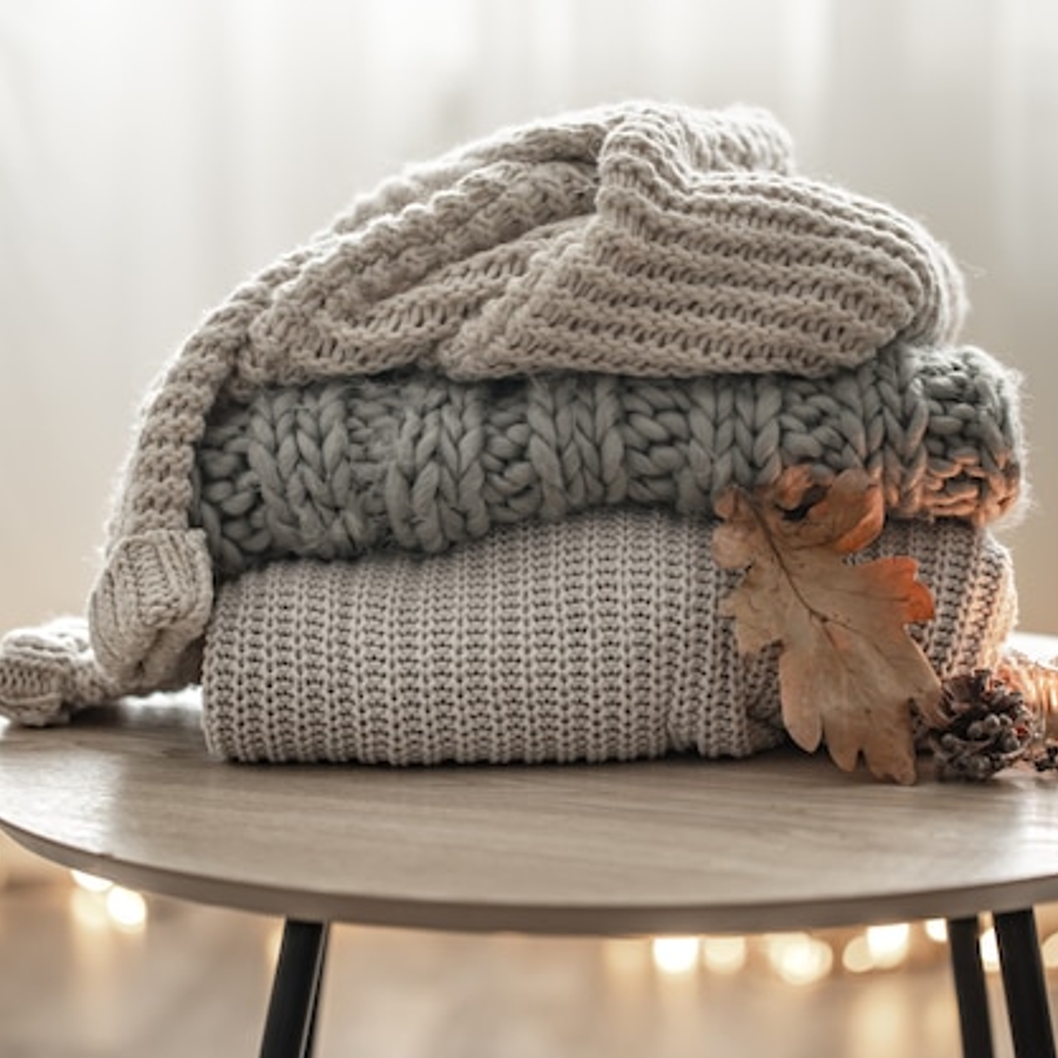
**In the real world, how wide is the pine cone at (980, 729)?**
4.6 cm

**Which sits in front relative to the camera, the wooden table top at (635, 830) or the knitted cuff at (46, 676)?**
the wooden table top

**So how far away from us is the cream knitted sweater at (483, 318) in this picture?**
116.3 cm

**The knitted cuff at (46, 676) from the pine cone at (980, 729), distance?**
45.2 cm

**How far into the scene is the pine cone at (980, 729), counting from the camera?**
111.7 cm

